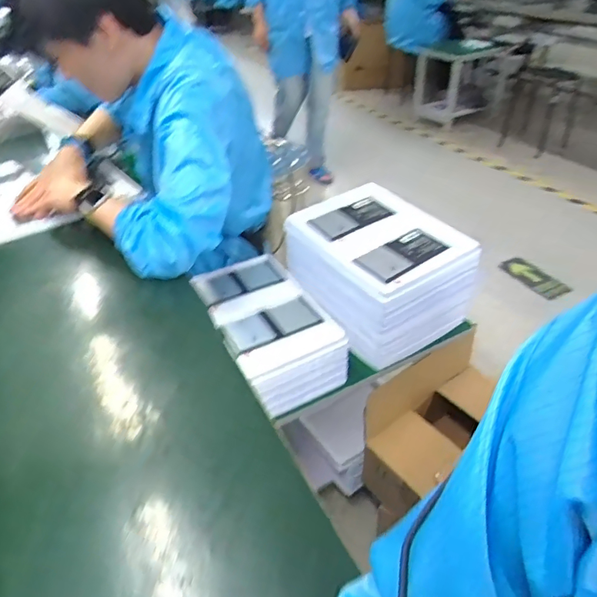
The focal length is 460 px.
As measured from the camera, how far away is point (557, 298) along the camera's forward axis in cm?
181.4

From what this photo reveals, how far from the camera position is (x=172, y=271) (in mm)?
764

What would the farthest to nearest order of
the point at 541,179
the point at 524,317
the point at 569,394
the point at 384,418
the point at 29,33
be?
the point at 541,179
the point at 524,317
the point at 384,418
the point at 29,33
the point at 569,394

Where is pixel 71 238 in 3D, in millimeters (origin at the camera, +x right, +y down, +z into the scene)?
(-450, -118, 921)

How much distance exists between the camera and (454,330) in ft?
3.33

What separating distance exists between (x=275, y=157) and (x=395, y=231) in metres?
0.97

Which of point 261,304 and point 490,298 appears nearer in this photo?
point 261,304

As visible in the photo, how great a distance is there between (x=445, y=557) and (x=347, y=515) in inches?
39.77

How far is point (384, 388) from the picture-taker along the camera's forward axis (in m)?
1.10

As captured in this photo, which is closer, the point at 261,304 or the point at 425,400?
the point at 261,304

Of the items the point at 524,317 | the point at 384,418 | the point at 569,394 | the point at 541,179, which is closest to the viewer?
the point at 569,394

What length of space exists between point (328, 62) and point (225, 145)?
1910 mm

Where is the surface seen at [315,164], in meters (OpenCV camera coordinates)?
(0.097, -0.751, 2.600)

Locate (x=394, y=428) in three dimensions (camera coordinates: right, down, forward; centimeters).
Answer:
(20.6, 27.8, 99.8)

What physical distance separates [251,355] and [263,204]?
1.353ft

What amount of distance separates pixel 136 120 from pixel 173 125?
0.13m

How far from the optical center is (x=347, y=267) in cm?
85.9

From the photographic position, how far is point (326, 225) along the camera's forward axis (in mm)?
971

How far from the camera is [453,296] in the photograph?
93.1 centimetres

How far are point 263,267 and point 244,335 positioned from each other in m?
0.22

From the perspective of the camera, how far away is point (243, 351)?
819 mm

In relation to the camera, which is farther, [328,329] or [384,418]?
[384,418]

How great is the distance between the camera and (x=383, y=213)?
1.00m
